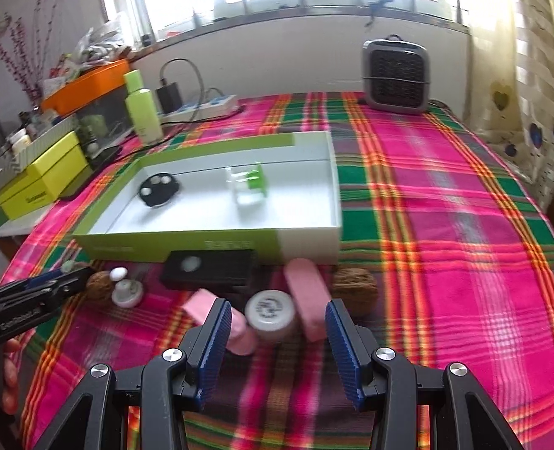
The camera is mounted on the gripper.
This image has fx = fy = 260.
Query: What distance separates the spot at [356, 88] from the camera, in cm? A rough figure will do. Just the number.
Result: 56
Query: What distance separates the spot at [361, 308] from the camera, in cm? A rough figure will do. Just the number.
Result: 13
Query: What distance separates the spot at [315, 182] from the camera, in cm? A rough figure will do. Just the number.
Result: 24
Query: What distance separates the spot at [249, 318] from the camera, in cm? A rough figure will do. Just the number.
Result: 13
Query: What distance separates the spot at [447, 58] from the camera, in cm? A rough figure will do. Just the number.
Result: 44
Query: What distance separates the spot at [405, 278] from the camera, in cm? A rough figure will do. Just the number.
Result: 15
